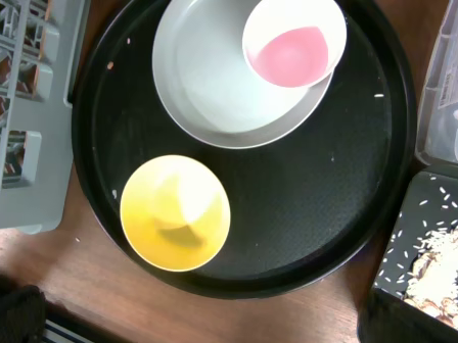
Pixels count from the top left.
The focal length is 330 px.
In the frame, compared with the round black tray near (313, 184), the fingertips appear lower.
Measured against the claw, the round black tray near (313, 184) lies right.
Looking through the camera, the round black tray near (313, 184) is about 0.347 meters away.
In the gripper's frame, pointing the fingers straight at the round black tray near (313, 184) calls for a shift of 0.116 meters right and 0.074 meters down.
